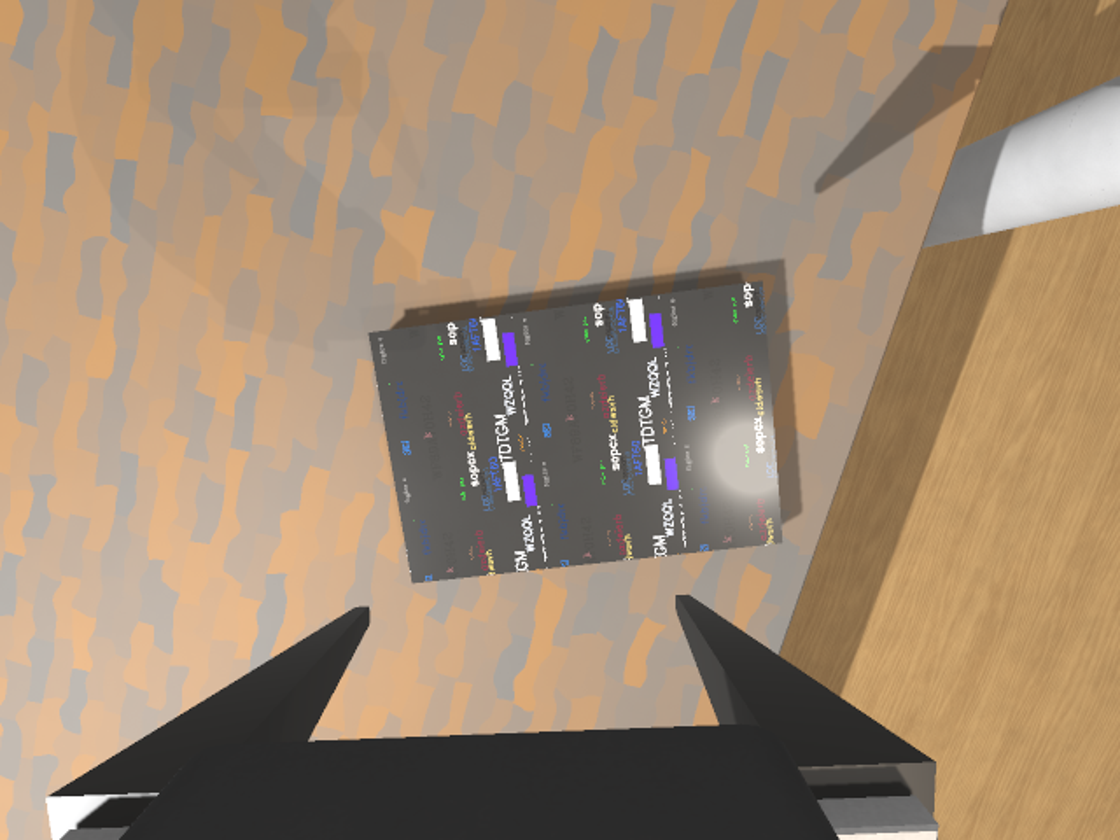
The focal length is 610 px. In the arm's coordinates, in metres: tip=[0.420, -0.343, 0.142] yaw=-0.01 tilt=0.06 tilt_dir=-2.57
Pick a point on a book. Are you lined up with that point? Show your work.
Book: at (581, 433)
Going straight down, the gripper lands at: (555, 448)
Offset right in the picture ≈ 0.016 m
Offset up in the picture ≈ 0.009 m
Picture right, in the arm's axes = (cos(yaw), sin(yaw)) = (cos(-0.01), sin(-0.01)) = (1.000, -0.010)
Picture up, in the arm's axes = (-sin(yaw), cos(yaw)) = (0.010, 1.000)
Move = offset right × picture right + offset up × picture up = 0.016 × (1.000, -0.010) + 0.009 × (0.010, 1.000) = (0.016, 0.009) m
Target = tip + move = (0.420, -0.343) + (0.016, 0.009) = (0.436, -0.334) m
Distance to move = √(0.016² + 0.009²) = 0.018 m
Lined up (within 0.02 m)? 0.018 < 0.02, so yes
